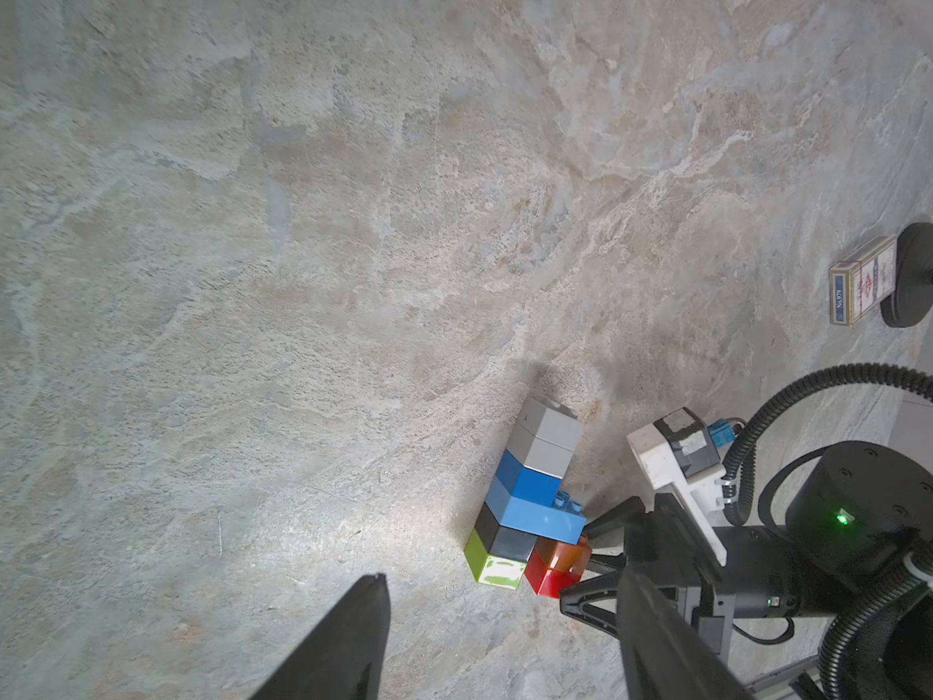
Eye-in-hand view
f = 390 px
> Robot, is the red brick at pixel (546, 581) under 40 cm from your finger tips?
Yes
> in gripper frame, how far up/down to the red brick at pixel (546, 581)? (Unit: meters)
Down by 0.152 m
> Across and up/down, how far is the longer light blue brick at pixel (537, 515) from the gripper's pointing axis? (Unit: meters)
Right by 0.021 m, down by 0.109 m
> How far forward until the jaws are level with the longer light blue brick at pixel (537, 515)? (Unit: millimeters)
About 126 mm
